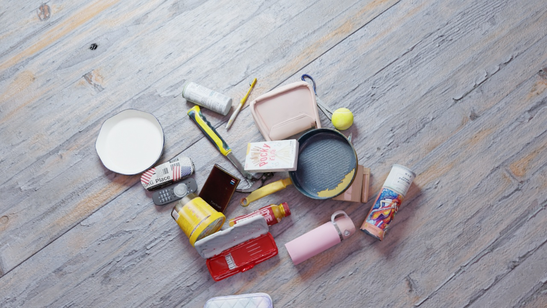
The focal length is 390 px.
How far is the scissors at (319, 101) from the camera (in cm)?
121.7
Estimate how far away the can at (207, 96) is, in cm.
120.1
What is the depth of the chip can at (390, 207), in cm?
111.5
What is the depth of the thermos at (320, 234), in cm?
109.6
